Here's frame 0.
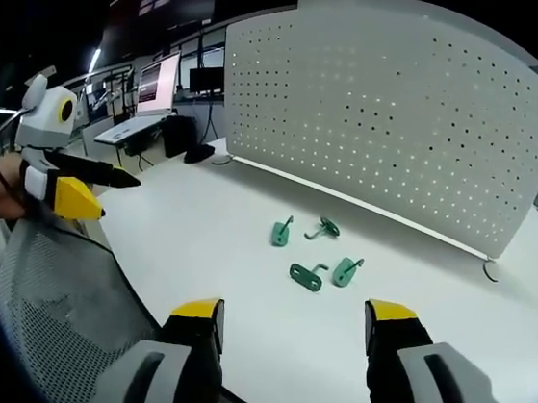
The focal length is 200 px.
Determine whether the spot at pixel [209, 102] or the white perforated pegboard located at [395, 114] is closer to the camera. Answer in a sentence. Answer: Comparing the spot at pixel [209, 102] with the white perforated pegboard located at [395, 114], the nearer to the camera is the white perforated pegboard located at [395, 114].
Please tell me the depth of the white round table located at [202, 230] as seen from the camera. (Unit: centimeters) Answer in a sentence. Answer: The white round table located at [202, 230] is at a depth of 31.6 cm.
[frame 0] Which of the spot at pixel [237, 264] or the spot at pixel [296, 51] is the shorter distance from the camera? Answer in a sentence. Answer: In the depth comparison of the spot at pixel [237, 264] and the spot at pixel [296, 51], the closer one is the spot at pixel [237, 264].
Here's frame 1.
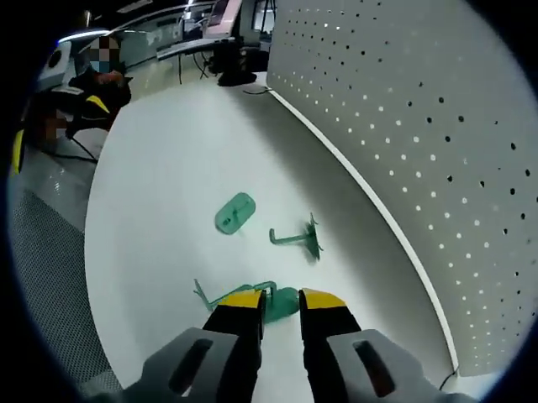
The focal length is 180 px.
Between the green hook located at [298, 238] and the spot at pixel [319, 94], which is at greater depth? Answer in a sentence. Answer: In this photo, of the green hook located at [298, 238] and the spot at pixel [319, 94], the more distant one is the spot at pixel [319, 94].
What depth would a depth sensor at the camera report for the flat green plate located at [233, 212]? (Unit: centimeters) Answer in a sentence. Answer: From the viewpoint of this photo, the flat green plate located at [233, 212] is 16.4 cm away.
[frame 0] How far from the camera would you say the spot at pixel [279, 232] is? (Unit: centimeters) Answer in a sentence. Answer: From where the picture was taken, the spot at pixel [279, 232] is about 29.9 cm away.
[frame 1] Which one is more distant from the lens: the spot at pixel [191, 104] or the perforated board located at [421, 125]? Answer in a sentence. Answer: Between the perforated board located at [421, 125] and the spot at pixel [191, 104], the one that lies farther from the camera is the spot at pixel [191, 104].
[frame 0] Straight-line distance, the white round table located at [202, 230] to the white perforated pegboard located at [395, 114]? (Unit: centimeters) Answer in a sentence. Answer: As the crow flies, the white round table located at [202, 230] to the white perforated pegboard located at [395, 114] is 36.1 cm.
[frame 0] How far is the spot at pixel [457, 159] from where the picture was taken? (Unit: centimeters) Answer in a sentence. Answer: Measured from the camera, the spot at pixel [457, 159] is 21.1 cm away.
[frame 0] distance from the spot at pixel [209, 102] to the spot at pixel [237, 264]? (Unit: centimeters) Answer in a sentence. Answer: The actual distance between the spot at pixel [209, 102] and the spot at pixel [237, 264] is close to 242.9 cm.
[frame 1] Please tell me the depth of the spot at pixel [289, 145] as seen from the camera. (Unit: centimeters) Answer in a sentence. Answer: The distance from the camera to the spot at pixel [289, 145] is 24.2 cm.
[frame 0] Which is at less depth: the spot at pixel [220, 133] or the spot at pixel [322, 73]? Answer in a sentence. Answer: Of the spot at pixel [220, 133] and the spot at pixel [322, 73], the lower depth value goes to the spot at pixel [322, 73].
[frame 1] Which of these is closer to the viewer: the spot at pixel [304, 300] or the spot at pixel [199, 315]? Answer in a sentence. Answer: Checking the spot at pixel [304, 300] against the spot at pixel [199, 315], the one with less depth is the spot at pixel [304, 300].
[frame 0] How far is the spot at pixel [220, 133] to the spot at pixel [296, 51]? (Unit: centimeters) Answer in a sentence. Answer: A straight line from the spot at pixel [220, 133] to the spot at pixel [296, 51] would be 220.1 cm long.
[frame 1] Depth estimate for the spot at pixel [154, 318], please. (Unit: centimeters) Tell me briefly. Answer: The depth of the spot at pixel [154, 318] is 10.3 cm.
